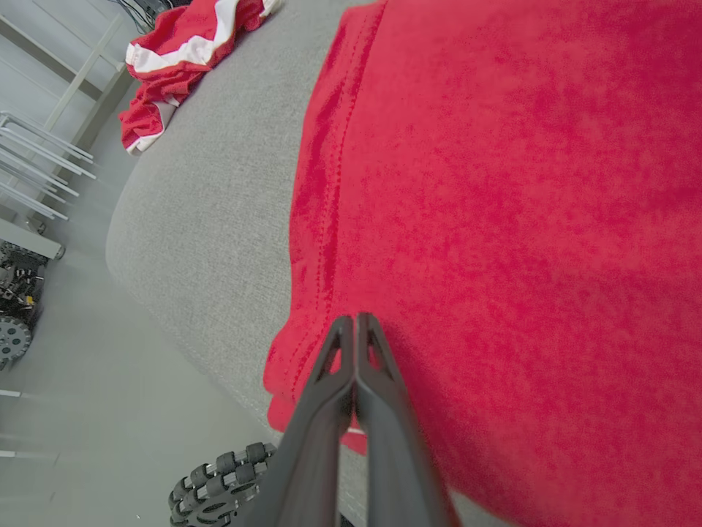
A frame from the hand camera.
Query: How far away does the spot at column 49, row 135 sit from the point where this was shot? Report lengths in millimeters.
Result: Measured from the camera, the spot at column 49, row 135 is 2066 millimeters away.
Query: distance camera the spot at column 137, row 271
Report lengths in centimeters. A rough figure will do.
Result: The spot at column 137, row 271 appears at a camera distance of 33 centimeters.
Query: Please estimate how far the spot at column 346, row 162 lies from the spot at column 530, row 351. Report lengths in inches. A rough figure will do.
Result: The straight-line distance between the spot at column 346, row 162 and the spot at column 530, row 351 is 3 inches.
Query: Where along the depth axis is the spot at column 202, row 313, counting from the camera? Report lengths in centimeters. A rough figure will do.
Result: The spot at column 202, row 313 is at a depth of 24 centimeters.
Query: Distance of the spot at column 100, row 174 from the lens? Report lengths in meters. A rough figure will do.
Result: The camera is separated from the spot at column 100, row 174 by 2.15 meters.
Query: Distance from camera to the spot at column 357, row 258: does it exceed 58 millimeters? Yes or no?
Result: yes
